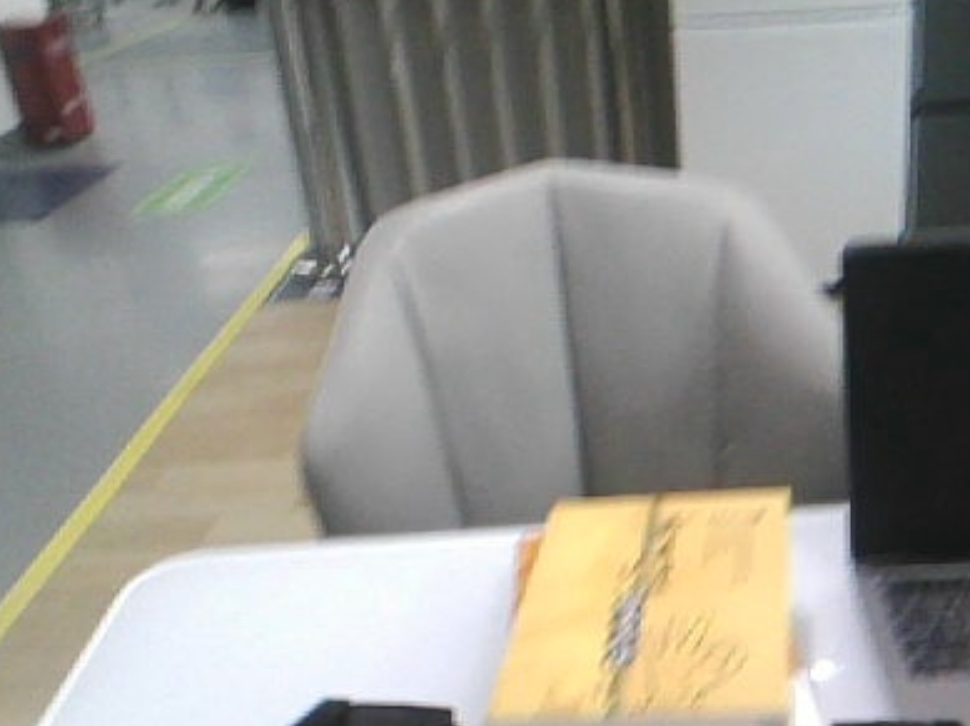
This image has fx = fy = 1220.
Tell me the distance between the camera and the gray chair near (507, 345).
42.9 inches
